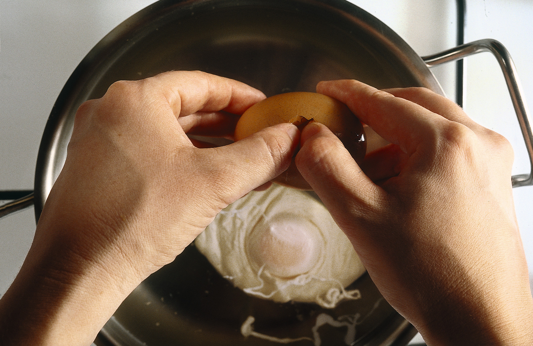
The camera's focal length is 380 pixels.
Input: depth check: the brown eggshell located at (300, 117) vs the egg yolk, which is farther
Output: The egg yolk.
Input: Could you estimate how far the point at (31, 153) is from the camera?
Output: About 25.7 cm.
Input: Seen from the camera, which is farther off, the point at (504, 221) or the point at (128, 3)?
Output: The point at (128, 3).
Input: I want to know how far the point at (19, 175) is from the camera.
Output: About 25.6 cm.
